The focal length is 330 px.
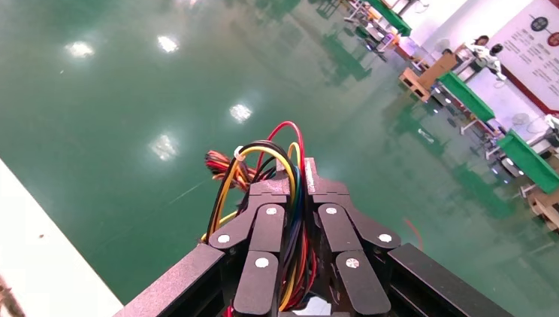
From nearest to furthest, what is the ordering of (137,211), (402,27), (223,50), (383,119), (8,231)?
1. (8,231)
2. (137,211)
3. (223,50)
4. (383,119)
5. (402,27)

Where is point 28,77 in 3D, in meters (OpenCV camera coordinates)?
(-1.033, -0.331, 1.322)

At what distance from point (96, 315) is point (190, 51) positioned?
183.9 centimetres

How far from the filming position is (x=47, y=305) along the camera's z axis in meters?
0.439

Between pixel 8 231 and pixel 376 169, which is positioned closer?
pixel 8 231

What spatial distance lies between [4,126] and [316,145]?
5.481 feet

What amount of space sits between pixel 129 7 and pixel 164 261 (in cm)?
159.5

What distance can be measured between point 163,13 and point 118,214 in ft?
4.916

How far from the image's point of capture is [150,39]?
1903 mm

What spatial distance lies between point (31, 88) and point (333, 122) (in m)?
1.944

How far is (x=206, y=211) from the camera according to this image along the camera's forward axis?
1.411m

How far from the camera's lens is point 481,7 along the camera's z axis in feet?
14.994

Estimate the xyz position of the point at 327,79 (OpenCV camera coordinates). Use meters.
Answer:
(0.444, -0.723, 3.029)

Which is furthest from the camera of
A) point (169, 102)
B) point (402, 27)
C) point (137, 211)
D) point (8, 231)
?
point (402, 27)

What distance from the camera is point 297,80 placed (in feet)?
8.738

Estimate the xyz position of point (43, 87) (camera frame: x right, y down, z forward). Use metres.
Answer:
(-0.978, -0.292, 1.332)

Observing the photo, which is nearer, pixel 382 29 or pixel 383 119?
pixel 383 119

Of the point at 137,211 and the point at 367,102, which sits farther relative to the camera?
the point at 367,102

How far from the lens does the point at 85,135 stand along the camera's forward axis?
1.312 meters

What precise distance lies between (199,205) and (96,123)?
1.815ft

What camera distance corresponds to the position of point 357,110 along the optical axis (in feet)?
9.903

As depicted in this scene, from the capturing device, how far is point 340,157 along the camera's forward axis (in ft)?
7.741

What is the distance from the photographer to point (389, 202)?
2390 millimetres
